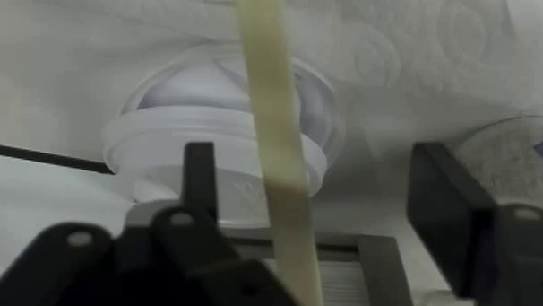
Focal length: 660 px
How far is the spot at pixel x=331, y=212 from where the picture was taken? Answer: 0.326 m
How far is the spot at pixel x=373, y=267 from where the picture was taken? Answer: 0.340 m
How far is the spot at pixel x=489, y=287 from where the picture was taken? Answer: 0.122 m
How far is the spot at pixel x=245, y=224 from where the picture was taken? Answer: 0.280 m
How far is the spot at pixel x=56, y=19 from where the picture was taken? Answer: 0.221 m
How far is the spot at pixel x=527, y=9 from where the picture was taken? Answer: 0.239 m
